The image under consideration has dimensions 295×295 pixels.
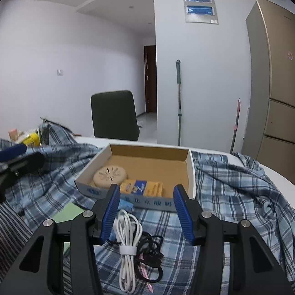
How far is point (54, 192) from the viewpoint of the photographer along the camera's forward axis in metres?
0.266

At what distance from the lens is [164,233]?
197 millimetres

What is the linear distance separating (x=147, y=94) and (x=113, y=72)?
167.3 cm

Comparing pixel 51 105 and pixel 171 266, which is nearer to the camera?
pixel 171 266

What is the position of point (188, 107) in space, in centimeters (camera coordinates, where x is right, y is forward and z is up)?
(40.5, 130.9, 40.2)

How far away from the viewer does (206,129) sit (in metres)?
1.323

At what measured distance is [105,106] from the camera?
3.475ft

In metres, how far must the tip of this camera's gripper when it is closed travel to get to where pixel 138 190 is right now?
0.148

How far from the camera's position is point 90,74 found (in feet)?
6.434

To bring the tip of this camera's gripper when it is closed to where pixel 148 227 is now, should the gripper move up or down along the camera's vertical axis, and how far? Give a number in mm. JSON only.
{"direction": "down", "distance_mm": 96}

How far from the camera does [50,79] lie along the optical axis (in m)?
1.313

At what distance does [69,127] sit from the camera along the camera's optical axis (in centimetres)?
183.5

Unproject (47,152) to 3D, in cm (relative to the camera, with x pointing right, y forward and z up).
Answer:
(-27.1, 30.8, -1.2)

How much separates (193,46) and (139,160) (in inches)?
50.31

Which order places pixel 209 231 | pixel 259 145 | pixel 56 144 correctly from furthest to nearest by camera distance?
1. pixel 259 145
2. pixel 56 144
3. pixel 209 231

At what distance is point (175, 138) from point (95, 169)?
1.246 metres

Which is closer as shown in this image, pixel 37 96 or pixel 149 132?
pixel 37 96

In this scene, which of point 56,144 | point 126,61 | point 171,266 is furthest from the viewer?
point 126,61

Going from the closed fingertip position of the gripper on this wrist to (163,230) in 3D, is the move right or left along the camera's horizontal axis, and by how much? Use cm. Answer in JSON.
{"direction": "right", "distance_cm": 2.8}

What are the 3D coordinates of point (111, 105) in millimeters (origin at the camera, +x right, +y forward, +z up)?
(-287, 1061, 337)

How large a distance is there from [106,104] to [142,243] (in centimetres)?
105.8

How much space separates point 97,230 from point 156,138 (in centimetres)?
257.6

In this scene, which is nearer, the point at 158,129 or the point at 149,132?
the point at 158,129

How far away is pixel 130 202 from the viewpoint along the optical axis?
0.245m

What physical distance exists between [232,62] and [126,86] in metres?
2.591

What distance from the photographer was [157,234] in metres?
0.196

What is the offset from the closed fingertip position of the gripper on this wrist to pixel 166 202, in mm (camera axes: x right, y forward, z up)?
(34, 97, -53)
